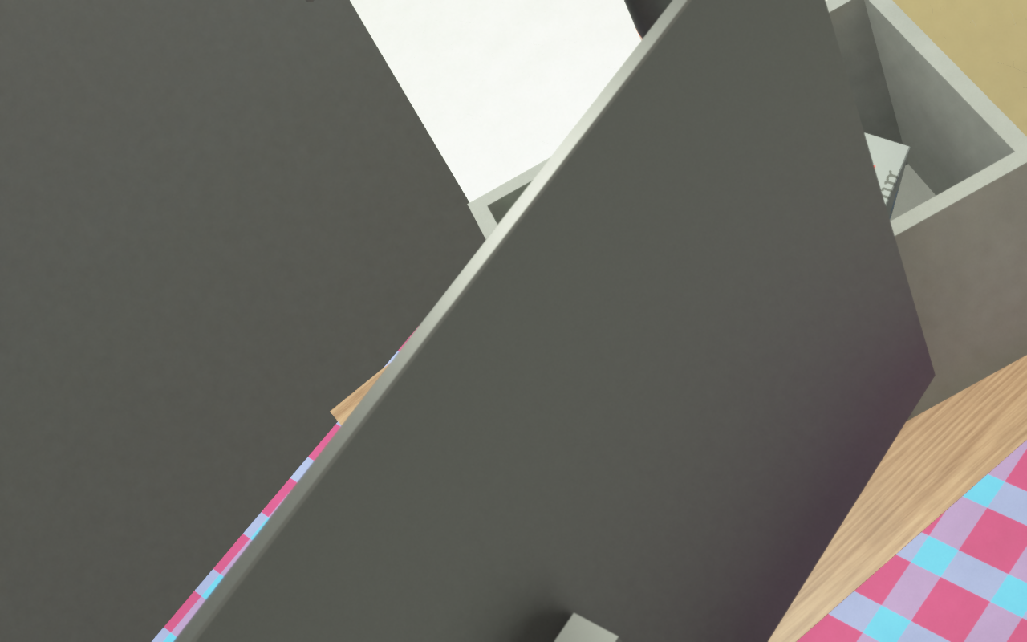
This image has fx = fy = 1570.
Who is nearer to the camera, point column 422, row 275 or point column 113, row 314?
Point column 113, row 314 is nearer.
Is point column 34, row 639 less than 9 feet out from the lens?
Yes.
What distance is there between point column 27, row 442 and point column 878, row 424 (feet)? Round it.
It comes to 3 feet.
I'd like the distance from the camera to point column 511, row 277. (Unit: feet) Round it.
It's about 2 feet away.
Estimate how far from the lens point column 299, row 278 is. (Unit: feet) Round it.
Depth: 5 feet.
